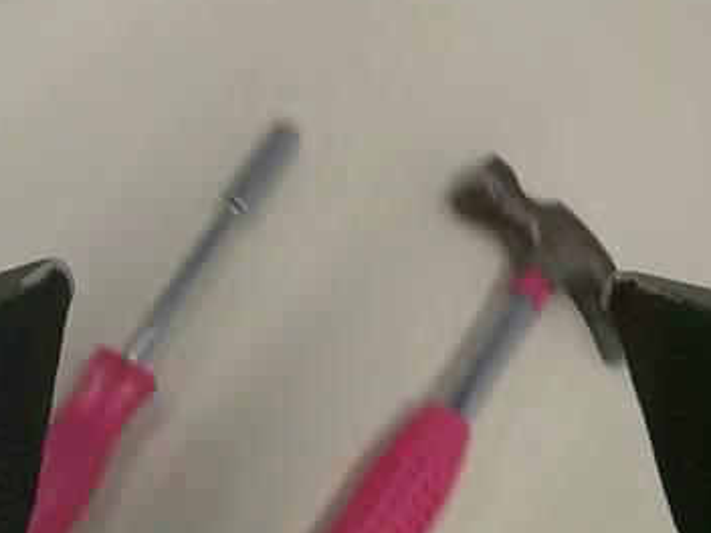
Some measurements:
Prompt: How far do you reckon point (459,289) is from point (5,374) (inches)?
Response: roughly 7in

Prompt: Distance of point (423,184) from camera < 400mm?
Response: yes

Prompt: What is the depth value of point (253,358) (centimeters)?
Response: roughly 21cm

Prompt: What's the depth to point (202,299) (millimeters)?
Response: roughly 208mm

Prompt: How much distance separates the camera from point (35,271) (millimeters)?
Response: roughly 91mm

